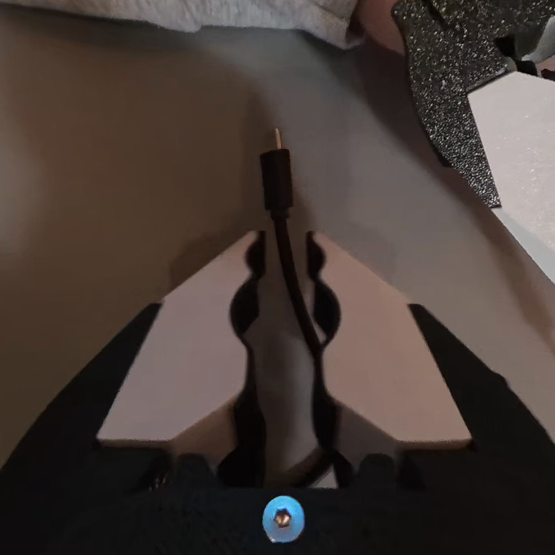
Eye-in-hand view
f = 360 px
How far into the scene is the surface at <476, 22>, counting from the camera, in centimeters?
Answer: 9.3
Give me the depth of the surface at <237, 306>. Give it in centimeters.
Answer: 9.9
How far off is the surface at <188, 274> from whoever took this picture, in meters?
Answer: 0.150
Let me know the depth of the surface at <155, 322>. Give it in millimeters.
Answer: 91
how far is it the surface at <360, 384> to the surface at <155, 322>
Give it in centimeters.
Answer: 5.1
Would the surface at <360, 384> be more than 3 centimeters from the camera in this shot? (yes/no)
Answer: yes
